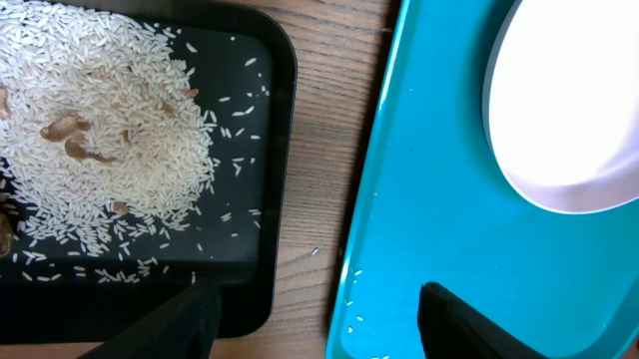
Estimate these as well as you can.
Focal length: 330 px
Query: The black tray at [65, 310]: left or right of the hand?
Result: left
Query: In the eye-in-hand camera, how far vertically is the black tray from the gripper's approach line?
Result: down by 0.090 metres
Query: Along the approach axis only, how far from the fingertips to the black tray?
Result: about 0.074 metres
